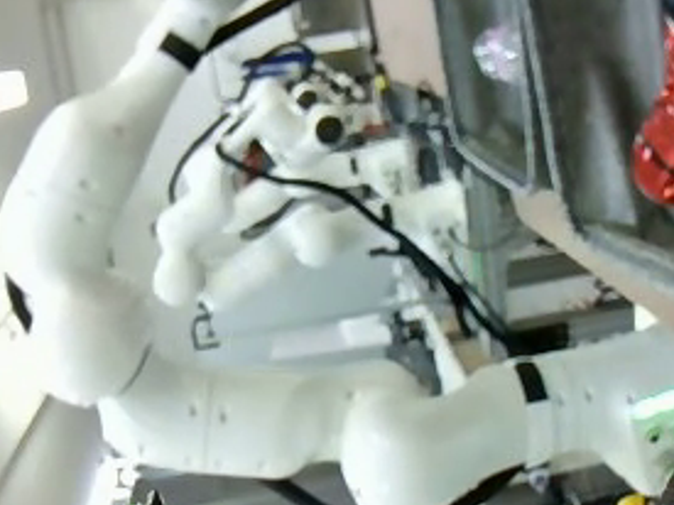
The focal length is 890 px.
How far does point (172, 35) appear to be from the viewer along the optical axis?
0.836 m

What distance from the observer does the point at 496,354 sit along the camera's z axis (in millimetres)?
2160

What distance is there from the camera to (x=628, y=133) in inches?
22.59

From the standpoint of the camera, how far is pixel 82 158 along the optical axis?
761mm

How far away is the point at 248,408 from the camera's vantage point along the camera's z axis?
2.805 feet

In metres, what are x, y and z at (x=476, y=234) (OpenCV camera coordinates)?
(0.311, -0.042, 1.990)

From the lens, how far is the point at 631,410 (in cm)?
88.9

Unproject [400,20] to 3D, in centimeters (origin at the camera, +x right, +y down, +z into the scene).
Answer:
(15.3, -56.5, 213.7)

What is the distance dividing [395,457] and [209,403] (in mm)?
184

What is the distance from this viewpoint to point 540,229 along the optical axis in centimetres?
95.4

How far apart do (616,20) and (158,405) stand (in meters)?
0.528

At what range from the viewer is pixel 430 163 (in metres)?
2.239

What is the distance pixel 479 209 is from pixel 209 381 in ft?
3.999

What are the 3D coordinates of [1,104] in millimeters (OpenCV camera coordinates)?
(-1667, -738, 4210)

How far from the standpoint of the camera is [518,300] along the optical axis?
2.084m

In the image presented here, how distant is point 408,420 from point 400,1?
146.8 centimetres
